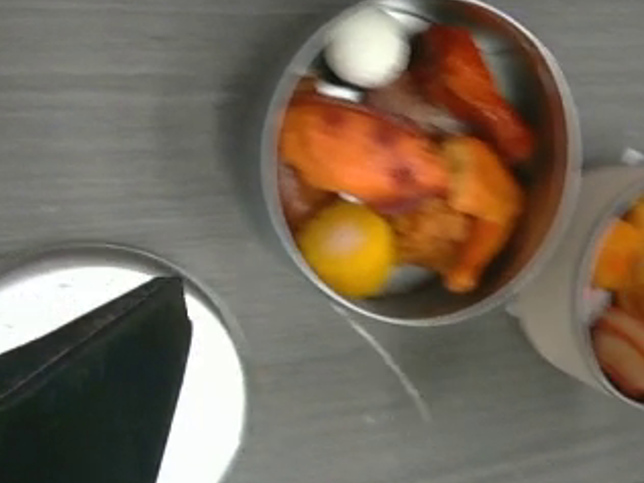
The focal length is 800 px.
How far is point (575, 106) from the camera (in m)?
0.422
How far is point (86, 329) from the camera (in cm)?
11.2
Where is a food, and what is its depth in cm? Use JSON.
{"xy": [347, 241], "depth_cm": 32.8}
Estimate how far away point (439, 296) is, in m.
0.355
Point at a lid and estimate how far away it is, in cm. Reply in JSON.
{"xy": [54, 288], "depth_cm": 31.0}
